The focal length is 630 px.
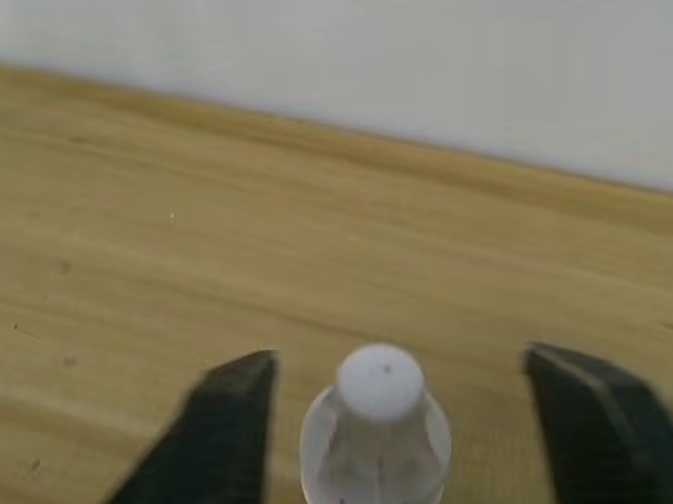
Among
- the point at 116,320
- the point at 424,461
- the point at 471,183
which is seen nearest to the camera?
the point at 424,461

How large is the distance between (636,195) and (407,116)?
71 millimetres

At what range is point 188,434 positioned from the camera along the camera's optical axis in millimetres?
71

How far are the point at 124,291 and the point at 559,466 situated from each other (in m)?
0.111

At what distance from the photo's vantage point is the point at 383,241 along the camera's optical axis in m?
0.167

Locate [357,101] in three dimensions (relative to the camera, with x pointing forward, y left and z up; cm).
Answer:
(19.3, -0.6, 4.5)

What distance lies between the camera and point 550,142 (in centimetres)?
18.3

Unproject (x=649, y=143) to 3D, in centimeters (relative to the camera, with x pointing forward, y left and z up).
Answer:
(17.4, -8.7, 3.0)

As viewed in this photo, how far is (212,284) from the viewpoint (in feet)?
0.509

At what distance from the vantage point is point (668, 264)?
6.49 inches

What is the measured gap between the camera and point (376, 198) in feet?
0.586

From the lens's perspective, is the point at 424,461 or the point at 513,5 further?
the point at 513,5

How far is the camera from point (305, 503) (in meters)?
0.110

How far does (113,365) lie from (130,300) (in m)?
0.018

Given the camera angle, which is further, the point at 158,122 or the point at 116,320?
the point at 158,122

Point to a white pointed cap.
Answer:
[378,455]

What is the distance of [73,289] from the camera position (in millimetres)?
153

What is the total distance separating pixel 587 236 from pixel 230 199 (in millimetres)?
99
